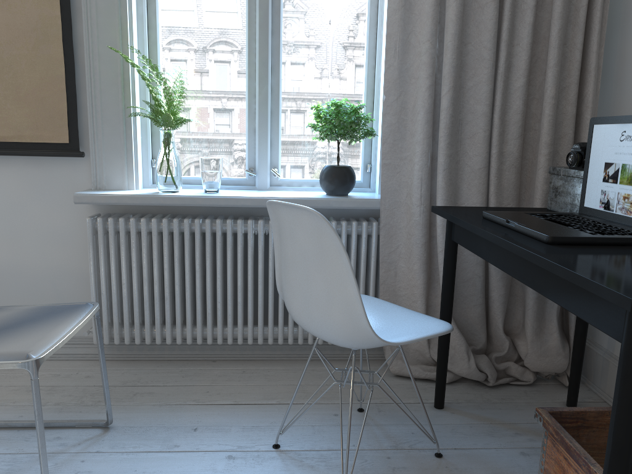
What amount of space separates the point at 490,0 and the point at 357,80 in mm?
635

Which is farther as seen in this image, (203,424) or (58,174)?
(58,174)

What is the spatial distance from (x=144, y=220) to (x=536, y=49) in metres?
1.70

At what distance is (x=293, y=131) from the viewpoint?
245 cm

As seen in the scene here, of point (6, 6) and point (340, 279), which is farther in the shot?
point (6, 6)

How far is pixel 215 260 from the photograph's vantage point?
2423mm

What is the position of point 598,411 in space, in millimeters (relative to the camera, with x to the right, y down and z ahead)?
(769, 447, 1487)

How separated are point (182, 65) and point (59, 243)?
94cm

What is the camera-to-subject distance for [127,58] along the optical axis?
6.86 feet

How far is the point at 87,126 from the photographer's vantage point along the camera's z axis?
2.28m

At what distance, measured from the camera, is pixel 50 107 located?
7.27 feet

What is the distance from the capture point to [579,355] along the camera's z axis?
205 centimetres

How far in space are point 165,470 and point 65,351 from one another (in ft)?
3.42

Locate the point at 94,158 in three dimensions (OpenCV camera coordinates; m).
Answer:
(-0.92, -0.37, 2.28)

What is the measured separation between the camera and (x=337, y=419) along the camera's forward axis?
6.44ft

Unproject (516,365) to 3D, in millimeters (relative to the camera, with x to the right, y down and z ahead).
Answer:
(829, 488, 2265)

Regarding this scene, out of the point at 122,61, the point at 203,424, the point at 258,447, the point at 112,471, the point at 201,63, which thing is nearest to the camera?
the point at 112,471

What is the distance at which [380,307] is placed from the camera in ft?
6.07

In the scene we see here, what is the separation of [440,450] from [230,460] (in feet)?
2.23

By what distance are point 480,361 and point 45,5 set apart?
223cm

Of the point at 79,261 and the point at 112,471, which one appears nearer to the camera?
the point at 112,471

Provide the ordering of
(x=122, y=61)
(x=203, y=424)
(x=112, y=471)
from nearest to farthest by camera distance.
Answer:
(x=112, y=471) → (x=203, y=424) → (x=122, y=61)

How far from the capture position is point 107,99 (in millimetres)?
2241
